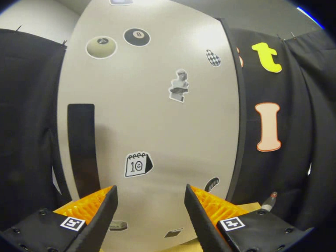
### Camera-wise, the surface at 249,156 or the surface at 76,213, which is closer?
the surface at 76,213

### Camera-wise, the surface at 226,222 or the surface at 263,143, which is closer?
the surface at 226,222

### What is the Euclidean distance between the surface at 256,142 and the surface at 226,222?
~73.0 centimetres

